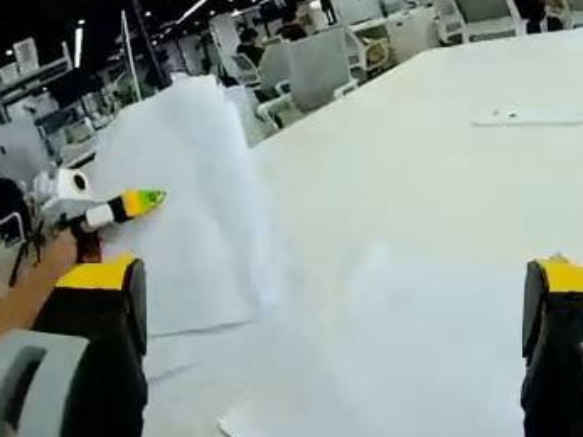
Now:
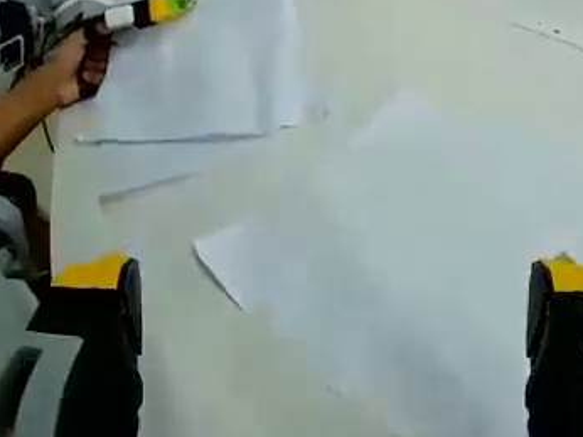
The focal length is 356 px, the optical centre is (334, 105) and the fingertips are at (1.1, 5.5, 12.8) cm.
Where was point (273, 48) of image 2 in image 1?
[245, 228]
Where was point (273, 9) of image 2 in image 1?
[237, 188]
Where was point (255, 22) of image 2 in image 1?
[223, 203]
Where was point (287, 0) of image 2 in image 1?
[248, 178]
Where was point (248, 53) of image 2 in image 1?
[223, 236]
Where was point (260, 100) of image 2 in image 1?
[242, 284]
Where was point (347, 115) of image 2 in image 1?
[328, 279]
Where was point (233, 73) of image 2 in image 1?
[213, 264]
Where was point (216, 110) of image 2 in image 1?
[205, 298]
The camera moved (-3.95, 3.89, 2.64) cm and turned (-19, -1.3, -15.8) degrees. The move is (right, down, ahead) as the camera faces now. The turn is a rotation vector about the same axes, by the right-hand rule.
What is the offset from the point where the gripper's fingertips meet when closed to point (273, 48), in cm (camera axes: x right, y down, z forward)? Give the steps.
Match in image 1: (245, 228)
Lens distortion: too large to triangulate
Depth ≈ 31.0 cm
Right of the camera ≈ -5.4 cm
Down from the camera ≈ -5.1 cm
Offset = (right, down, depth) - fingertips = (-5.4, -5.1, 31.0) - (1.1, 5.5, 12.8) = (-6.5, -10.6, 18.2) cm
Would the fingertips close on that exact spot? no
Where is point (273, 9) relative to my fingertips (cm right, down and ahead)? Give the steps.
Match in image 1: (237, 188)
Lens distortion: too large to triangulate
Depth ≈ 32.0 cm
Right of the camera ≈ -5.7 cm
Down from the camera ≈ -9.0 cm
Offset = (right, down, depth) - fingertips = (-5.7, -9.0, 32.0) - (1.1, 5.5, 12.8) = (-6.8, -14.5, 19.2) cm
Would the fingertips close on that exact spot? no
